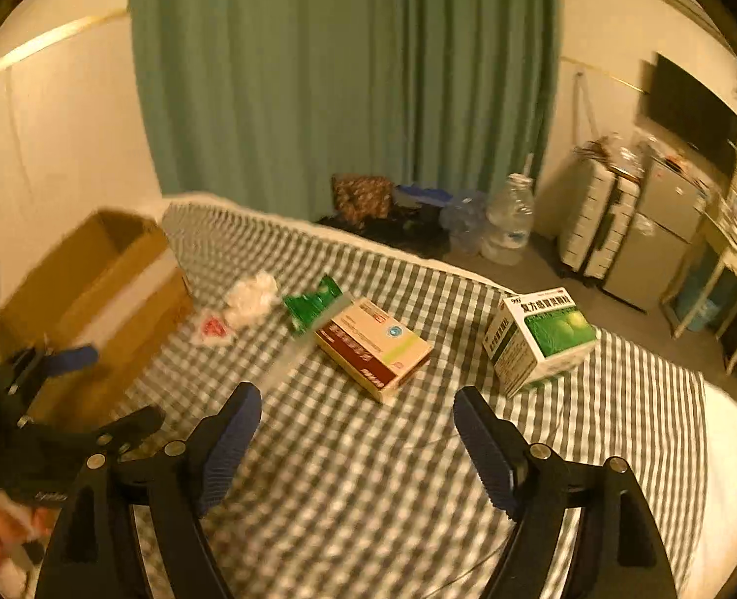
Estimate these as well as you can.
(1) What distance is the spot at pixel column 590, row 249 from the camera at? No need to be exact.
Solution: roughly 1.18 meters
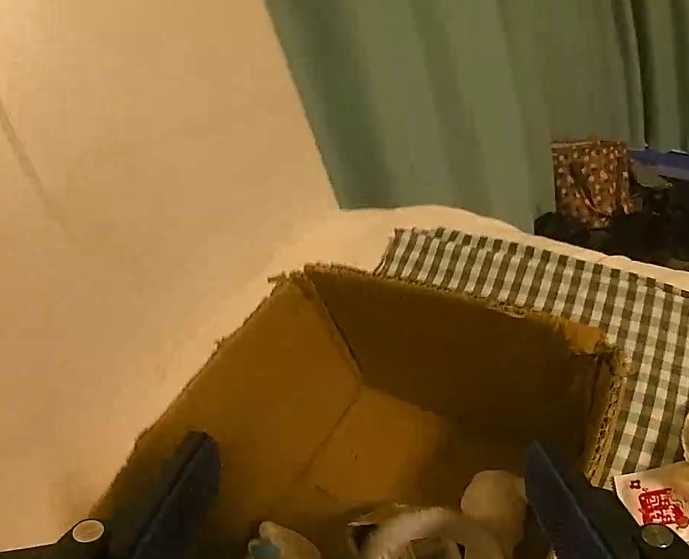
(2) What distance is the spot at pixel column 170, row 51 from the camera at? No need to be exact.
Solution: roughly 0.41 meters
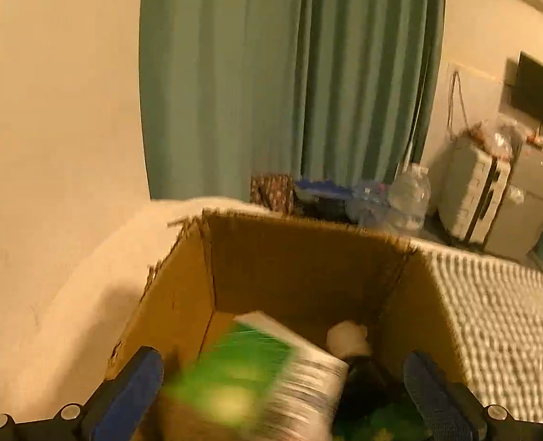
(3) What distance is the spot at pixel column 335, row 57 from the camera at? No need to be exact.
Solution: roughly 1.68 meters
